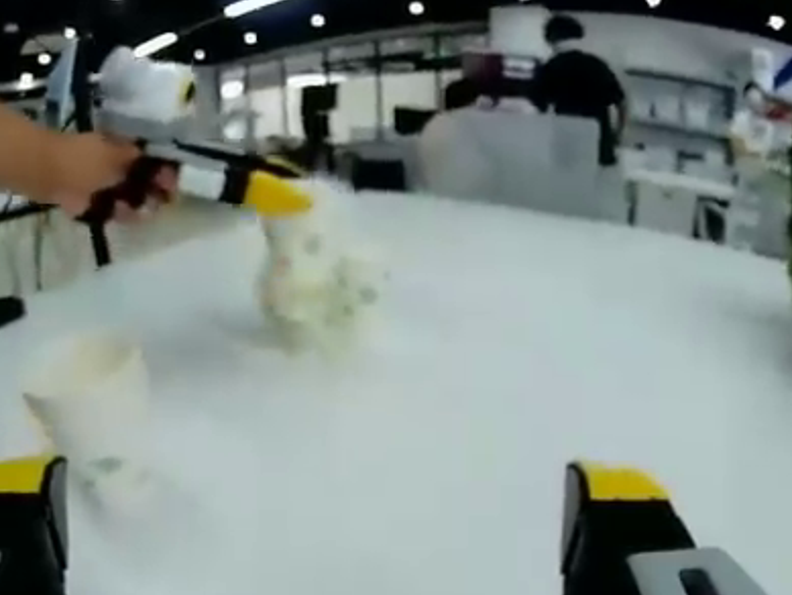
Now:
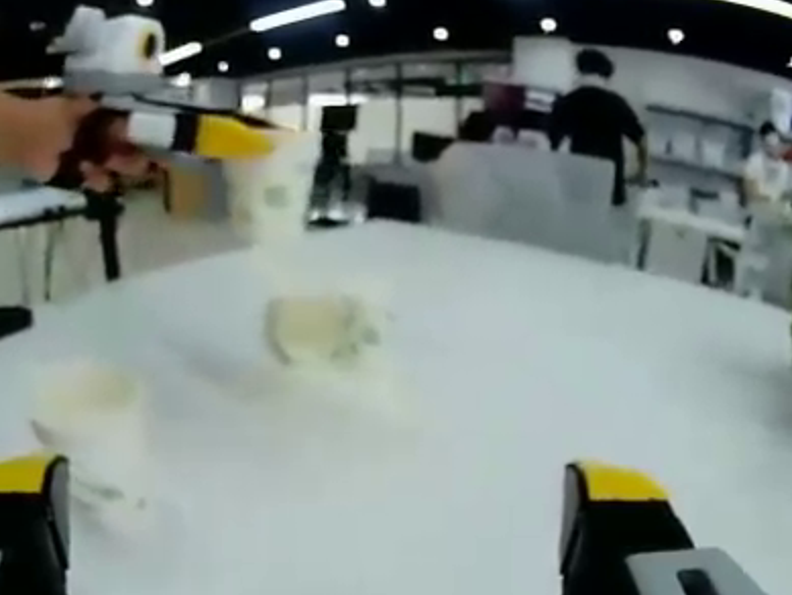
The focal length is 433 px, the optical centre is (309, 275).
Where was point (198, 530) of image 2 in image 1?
[205, 499]
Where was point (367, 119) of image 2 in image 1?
[347, 97]
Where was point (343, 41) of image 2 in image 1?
[318, 21]
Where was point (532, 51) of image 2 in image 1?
[508, 21]
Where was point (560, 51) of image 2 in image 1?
[537, 20]
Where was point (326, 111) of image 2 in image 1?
[306, 91]
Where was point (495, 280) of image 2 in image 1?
[487, 240]
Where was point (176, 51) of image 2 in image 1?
[152, 43]
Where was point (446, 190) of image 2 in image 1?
[432, 161]
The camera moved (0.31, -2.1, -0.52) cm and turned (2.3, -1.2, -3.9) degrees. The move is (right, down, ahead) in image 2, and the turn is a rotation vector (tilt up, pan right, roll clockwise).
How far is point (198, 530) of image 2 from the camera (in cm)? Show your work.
Same point in image 1: (205, 499)
Lens distortion: too large to triangulate
Depth by eye ≈ 23.4 cm
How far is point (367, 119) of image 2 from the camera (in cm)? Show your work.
Same point in image 1: (347, 97)
Lens distortion: too large to triangulate
Depth by eye ≈ 561.7 cm
